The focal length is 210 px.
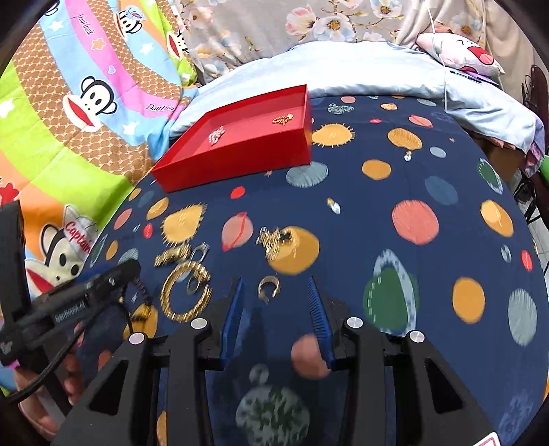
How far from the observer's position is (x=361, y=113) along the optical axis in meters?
0.311

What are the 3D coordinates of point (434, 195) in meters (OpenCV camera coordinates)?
(0.160, -0.036, 0.168)

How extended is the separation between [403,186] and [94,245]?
20.50 inches

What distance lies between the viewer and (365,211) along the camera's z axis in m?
0.183

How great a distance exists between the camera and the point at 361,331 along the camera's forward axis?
0.227 feet

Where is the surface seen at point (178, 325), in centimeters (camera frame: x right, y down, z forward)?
(-8.8, 8.5, 16.4)

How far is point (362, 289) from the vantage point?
0.141m

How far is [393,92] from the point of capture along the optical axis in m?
0.339

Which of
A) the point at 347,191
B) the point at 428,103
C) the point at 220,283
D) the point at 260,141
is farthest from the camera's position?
the point at 428,103

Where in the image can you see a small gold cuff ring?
[269,289]

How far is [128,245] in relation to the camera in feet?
0.870

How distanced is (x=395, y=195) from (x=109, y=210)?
1.714 feet

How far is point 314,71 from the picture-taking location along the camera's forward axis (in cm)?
50.2

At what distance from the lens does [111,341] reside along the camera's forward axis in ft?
0.540

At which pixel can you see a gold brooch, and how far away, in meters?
[275, 240], 0.193 meters

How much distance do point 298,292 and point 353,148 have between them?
0.197m

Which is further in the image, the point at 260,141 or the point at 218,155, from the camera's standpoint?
the point at 218,155

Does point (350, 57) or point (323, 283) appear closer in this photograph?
point (323, 283)
